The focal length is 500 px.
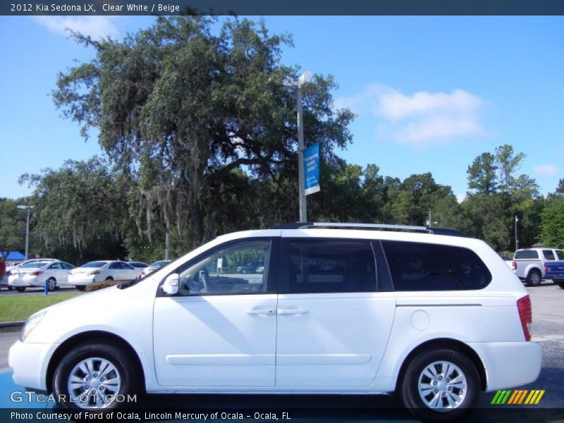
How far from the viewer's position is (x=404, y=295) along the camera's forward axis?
198 inches

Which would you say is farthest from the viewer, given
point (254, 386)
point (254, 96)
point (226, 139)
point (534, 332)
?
point (226, 139)

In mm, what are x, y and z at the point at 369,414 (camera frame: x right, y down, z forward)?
(927, 2141, 5270)

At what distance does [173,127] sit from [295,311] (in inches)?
591

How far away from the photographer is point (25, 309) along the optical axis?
528 inches

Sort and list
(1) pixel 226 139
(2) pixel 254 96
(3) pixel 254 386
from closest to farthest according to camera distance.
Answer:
(3) pixel 254 386 < (2) pixel 254 96 < (1) pixel 226 139

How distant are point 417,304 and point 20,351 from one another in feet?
12.9

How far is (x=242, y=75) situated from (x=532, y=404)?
52.3ft

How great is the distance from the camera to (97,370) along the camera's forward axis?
4863 millimetres

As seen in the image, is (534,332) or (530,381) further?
(534,332)

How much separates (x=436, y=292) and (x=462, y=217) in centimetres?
7607

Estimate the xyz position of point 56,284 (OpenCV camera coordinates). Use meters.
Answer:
(-11.60, 3.76, 25.69)

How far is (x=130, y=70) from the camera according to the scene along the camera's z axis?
18906 millimetres

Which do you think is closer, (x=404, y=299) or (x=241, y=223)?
(x=404, y=299)

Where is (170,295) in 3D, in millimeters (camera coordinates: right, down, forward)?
(-1115, 834, 4980)

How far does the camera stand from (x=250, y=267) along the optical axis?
5324 millimetres

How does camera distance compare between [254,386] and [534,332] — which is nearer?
[254,386]

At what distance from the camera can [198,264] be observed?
5.17 m

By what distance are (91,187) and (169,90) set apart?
628 cm

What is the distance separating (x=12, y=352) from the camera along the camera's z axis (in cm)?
497

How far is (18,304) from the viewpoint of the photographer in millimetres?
14711

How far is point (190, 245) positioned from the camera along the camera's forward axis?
22.7 metres

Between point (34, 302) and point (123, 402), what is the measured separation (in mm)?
12128
